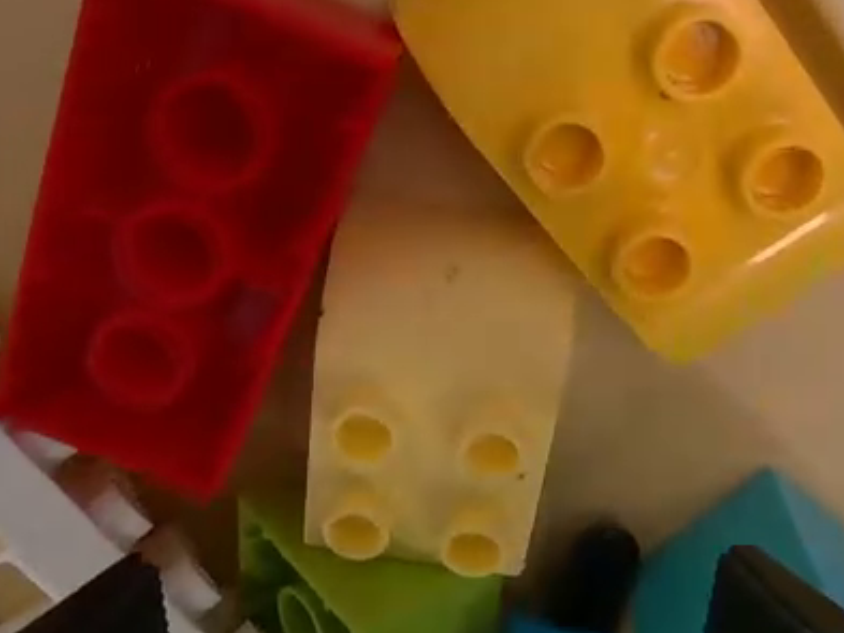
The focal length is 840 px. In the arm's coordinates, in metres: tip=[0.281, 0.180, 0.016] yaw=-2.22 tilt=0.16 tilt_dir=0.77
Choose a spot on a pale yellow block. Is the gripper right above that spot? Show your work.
Pale yellow block: at (441, 312)
Going straight down, the gripper lands at: (463, 482)
Gap right in the picture ~ -0.004 m
Gap up in the picture ~ 0.023 m
Picture right, in the arm's axes = (cos(yaw), sin(yaw)) = (cos(-2.22), sin(-2.22)) = (-0.605, -0.797)
Picture up, in the arm's axes = (-sin(yaw), cos(yaw)) = (0.797, -0.605)
Move = gap right * picture right + gap up * picture up = -0.004 * (-0.605, -0.797) + 0.023 * (0.797, -0.605) = (0.021, -0.011) m
Target = tip + move = (0.281, 0.180) + (0.021, -0.011) = (0.302, 0.169) m
Distance to move = sqrt(0.021**2 + (-0.011)**2) = 0.024 m
Lined up (within 0.02 m)? 0.024 >= 0.02, so no
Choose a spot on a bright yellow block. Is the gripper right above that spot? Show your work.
Bright yellow block: at (610, 9)
Going straight down, the gripper lands at: (463, 482)
Gap right in the picture ~ 0.015 m
Gap up in the picture ~ 0.061 m
Picture right, in the arm's axes = (cos(yaw), sin(yaw)) = (cos(-2.22), sin(-2.22)) = (-0.605, -0.797)
Picture up, in the arm's axes = (-sin(yaw), cos(yaw)) = (0.797, -0.605)
Move = gap right * picture right + gap up * picture up = 0.015 * (-0.605, -0.797) + 0.061 * (0.797, -0.605) = (0.040, -0.049) m
Target = tip + move = (0.281, 0.180) + (0.040, -0.049) = (0.321, 0.131) m
Distance to move = sqrt(0.040**2 + (-0.049)**2) = 0.063 m
Lined up (within 0.02 m)? 0.063 >= 0.02, so no
